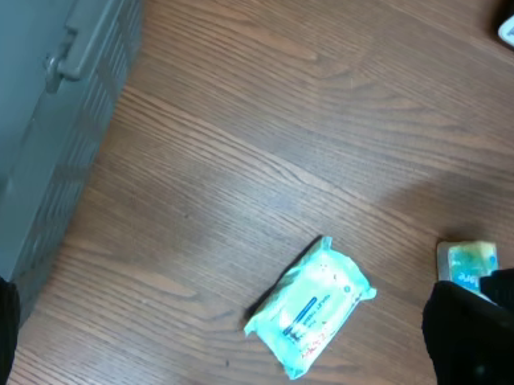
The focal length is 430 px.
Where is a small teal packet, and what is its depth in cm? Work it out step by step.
Pixel: (300, 318)
Edge pixels: (270, 347), (354, 264)
Span in pixels = sqrt((354 - 270)^2 + (347 - 264)^2) = 118 px
Real span ≈ 11.6 cm
Depth = focal length * real span / span in pixels = 430 * 11.6 / 118 = 42.3 cm
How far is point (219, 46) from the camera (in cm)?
46.4
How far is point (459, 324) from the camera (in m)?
0.083
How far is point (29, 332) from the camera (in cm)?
42.3
